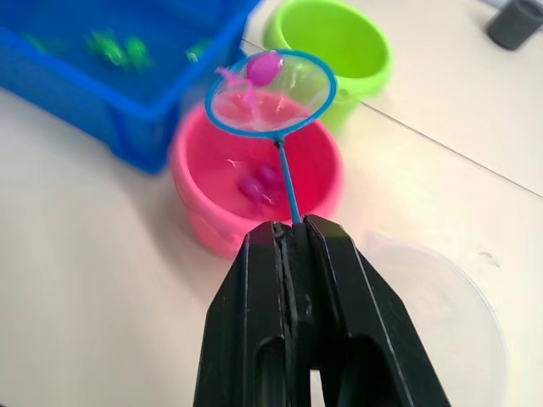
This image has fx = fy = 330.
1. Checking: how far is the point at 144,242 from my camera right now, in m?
The point at 144,242 sits about 0.259 m away.
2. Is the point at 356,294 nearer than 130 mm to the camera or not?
Yes.
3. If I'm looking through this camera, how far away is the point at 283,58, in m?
Maybe 0.191 m.
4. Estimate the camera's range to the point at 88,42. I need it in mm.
About 302 mm.
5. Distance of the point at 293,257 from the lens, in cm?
Roughly 7.3 cm.
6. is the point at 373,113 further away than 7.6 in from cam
Yes.
